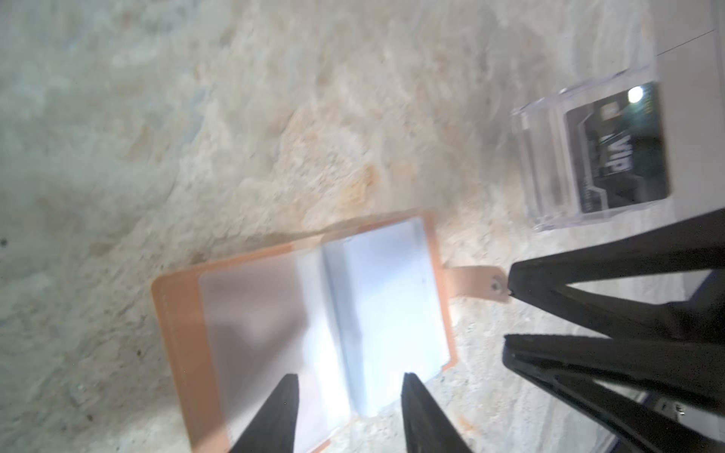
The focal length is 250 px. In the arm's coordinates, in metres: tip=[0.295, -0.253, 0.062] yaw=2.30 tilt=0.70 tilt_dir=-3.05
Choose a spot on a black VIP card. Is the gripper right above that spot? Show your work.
Black VIP card: pixel (615, 126)
Spot straight below the gripper: (309, 347)
Offset right in the image ≈ 0.236 m
Offset up in the image ≈ 0.142 m
Image right, in the arm's axes = (cos(yaw), sin(yaw)) = (cos(2.30), sin(2.30)) = (-0.666, 0.746)
Image up, in the arm's axes = (-sin(yaw), cos(yaw)) = (-0.746, -0.666)
Move = offset right × image right + offset up × image up = 0.236 × (-0.666, 0.746) + 0.142 × (-0.746, -0.666) = (-0.263, 0.081) m
Goal = tip + move = (0.295, -0.253) + (-0.263, 0.081) = (0.032, -0.172) m
Distance to move = √((-0.263)² + 0.081²) = 0.275 m
Lined up (within 0.02 m)? 0.275 ≥ 0.02, so no
